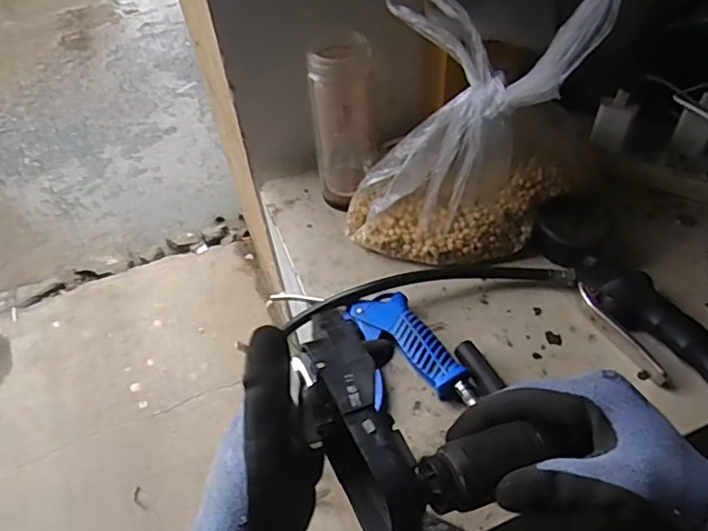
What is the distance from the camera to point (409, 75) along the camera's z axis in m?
0.672

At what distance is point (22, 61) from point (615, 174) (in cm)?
182.1

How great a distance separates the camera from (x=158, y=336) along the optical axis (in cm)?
108.4

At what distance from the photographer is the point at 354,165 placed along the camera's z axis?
0.614 metres

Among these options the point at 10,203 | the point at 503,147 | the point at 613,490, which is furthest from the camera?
the point at 10,203

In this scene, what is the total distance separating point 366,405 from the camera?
0.276 meters

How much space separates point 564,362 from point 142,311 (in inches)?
34.15

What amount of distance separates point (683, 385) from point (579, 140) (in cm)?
28.3

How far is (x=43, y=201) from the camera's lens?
1409 millimetres

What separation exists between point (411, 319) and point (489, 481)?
255mm

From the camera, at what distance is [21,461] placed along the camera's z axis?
95.0cm

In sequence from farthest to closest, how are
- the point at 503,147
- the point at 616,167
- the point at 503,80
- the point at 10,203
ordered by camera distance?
the point at 10,203
the point at 616,167
the point at 503,147
the point at 503,80

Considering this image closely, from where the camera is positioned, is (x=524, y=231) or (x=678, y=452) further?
(x=524, y=231)

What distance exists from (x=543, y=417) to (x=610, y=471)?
0.145 feet

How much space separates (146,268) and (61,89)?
0.826 m

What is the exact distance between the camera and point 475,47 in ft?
1.675

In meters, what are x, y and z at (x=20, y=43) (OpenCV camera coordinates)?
(-1.027, -0.684, 1.878)

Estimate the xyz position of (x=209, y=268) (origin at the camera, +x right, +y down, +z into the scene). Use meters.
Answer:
(-0.291, 0.009, 1.180)

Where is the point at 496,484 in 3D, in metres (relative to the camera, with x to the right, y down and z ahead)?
(0.070, 0.107, 0.268)

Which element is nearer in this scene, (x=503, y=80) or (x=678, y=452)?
(x=678, y=452)

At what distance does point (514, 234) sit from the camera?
0.579 meters

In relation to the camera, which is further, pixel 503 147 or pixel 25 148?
pixel 25 148

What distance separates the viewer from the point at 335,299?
0.541 metres
